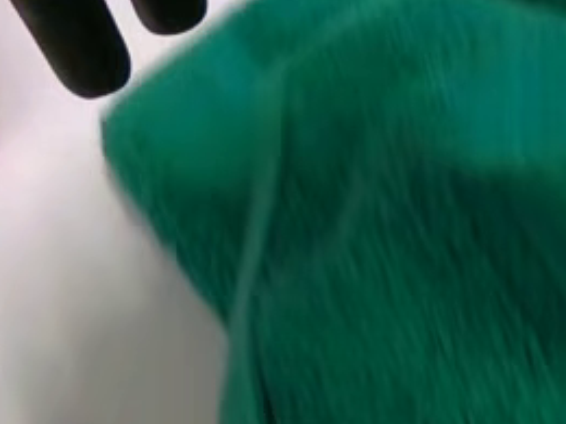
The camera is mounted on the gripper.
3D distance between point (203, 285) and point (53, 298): 1.6 inches
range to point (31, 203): 10.5 inches
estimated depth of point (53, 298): 9.4 inches
